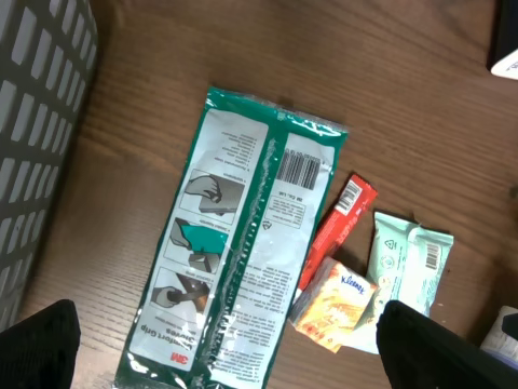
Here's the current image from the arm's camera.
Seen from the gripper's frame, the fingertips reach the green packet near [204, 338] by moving 2.1 cm left, 18.6 cm down and 15.8 cm forward.
